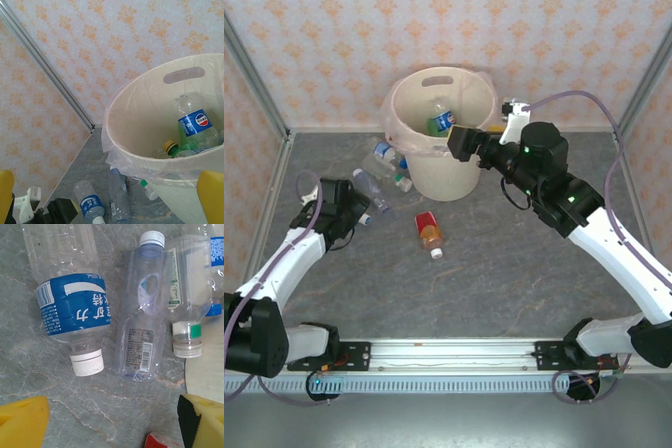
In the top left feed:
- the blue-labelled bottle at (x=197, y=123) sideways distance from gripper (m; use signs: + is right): +0.19
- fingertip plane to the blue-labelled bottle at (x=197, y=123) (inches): 10
